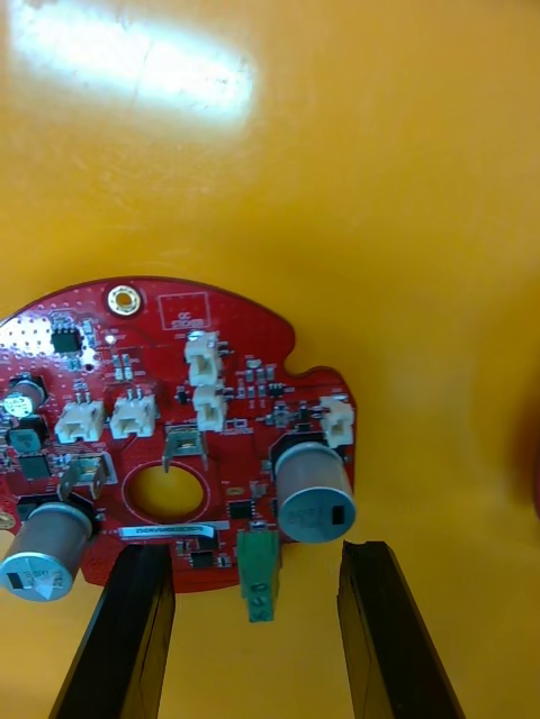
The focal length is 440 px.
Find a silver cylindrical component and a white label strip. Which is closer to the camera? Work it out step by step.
Silver cylindrical component: at (314, 492), depth ≈ 8.8 cm
White label strip: at (208, 528), depth ≈ 11.4 cm
Comparison: 8.8 < 11.4
Closer to the camera: silver cylindrical component
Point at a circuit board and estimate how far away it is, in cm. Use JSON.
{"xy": [120, 345], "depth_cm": 9.2}
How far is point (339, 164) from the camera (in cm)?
9.3
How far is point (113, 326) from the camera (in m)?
0.091
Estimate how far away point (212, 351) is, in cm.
8.9
